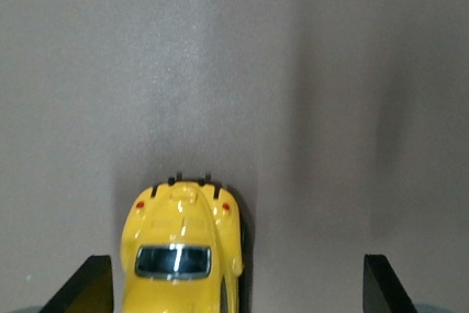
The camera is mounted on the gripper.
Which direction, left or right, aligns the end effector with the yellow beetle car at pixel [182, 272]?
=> left
